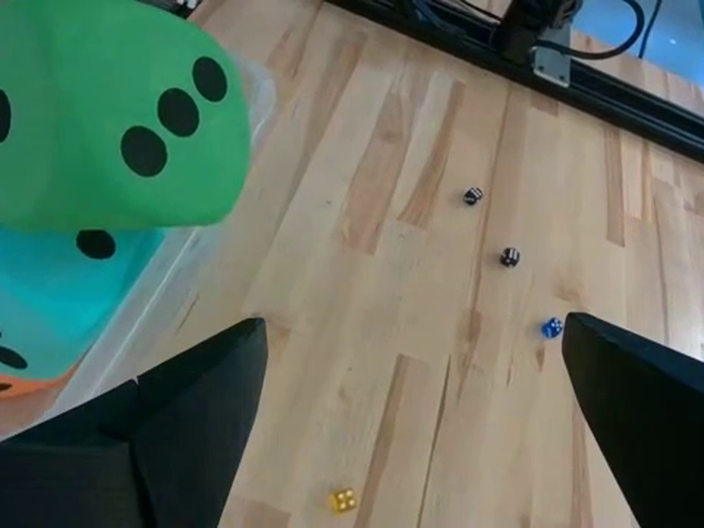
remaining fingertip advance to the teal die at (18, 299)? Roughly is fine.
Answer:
The teal die at (18, 299) is 76 millimetres ahead.
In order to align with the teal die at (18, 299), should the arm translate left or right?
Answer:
It's left for the teal die at (18, 299).
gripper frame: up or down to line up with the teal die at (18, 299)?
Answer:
You'd move down.
